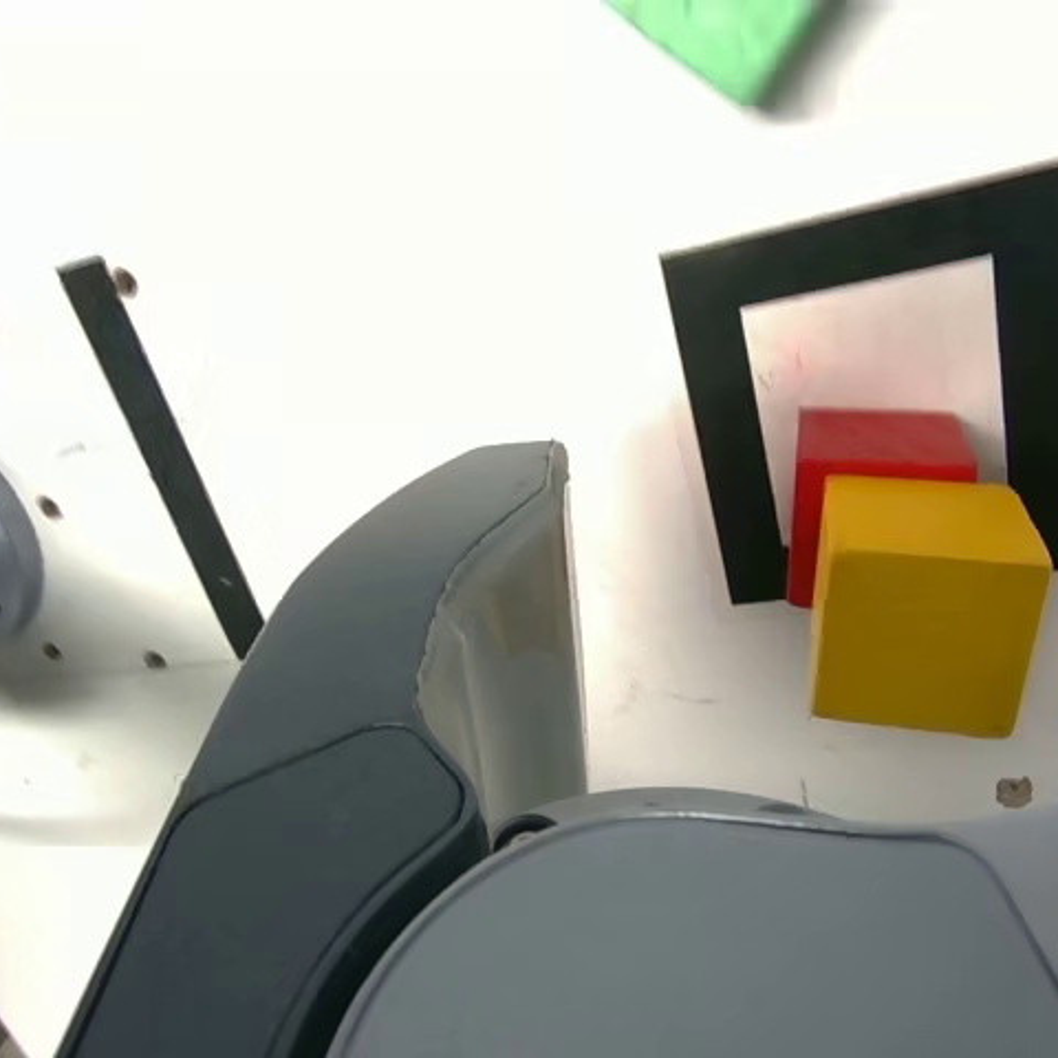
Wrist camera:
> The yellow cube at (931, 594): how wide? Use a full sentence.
The width of the yellow cube at (931, 594) is 1.6 inches.
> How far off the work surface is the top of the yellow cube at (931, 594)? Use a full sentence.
The top of the yellow cube at (931, 594) is 3.1 inches above the work surface.
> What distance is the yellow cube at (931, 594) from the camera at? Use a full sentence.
The photo places the yellow cube at (931, 594) at a depth of 6.5 inches.
